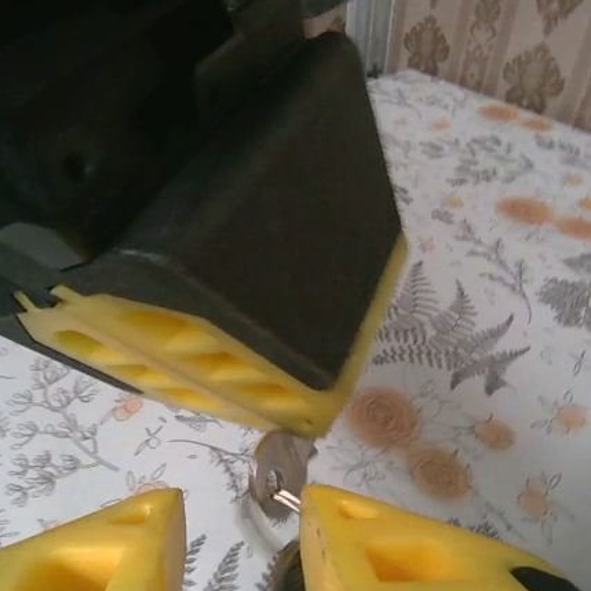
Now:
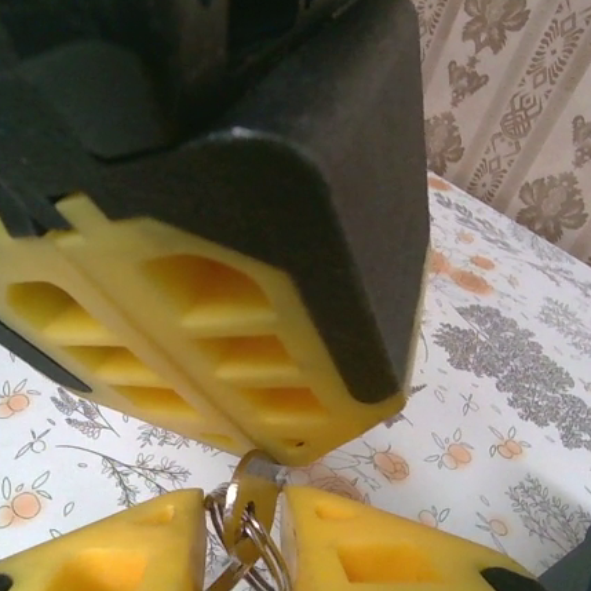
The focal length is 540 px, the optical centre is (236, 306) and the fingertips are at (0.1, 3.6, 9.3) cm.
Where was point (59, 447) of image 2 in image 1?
[172, 441]
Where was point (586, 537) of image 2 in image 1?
out of view
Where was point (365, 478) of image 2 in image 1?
[467, 449]
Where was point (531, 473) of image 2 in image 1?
out of view
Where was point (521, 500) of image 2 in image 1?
out of view
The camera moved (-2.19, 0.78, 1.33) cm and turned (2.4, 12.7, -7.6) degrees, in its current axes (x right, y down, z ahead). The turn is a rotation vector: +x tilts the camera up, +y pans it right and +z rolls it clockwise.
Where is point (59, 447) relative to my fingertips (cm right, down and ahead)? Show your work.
In image 1: (172, 441)
Lens distortion: small
Corrected for the turn = (172, 441) rotated by (-2.4, -12.7, 7.6) degrees = (23, 455)
Disparity in x = 23 - 59 = -36 px
Pixels from centre = 23 - 236 = -213 px
Depth = (focal length * move right - pixels from centre * move ahead) / disparity = (540 * (-2.19) - (-213) * 1.33) / (-36) = (-1182.6 - (-283.29)) / (-36) = -899.31 / (-36) = 25.0 cm
Right of the camera = (x - centre x) * depth / focal length = (59 - 236) * 25.0 / 540 = -8.2 cm
Down from the camera = (y - centre y) * depth / focal length = (447 - 306) * 25.0 / 540 = 6.5 cm
Offset = (right, down, depth) - fingertips = (-8.2, 6.5, 25.0) - (0.1, 3.6, 9.3) = (-8.3, 2.9, 15.7) cm
Between the fingers? no
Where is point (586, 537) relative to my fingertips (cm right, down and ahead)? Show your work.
In image 1: out of view, so can't triangulate
Depth ≈ 20.0 cm
Right of the camera ≈ 13.1 cm
Down from the camera ≈ 8.7 cm
Offset = (right, down, depth) - fingertips = (13.1, 8.7, 20.0) - (0.1, 3.6, 9.3) = (13.0, 5.1, 10.7) cm
Between the fingers? no
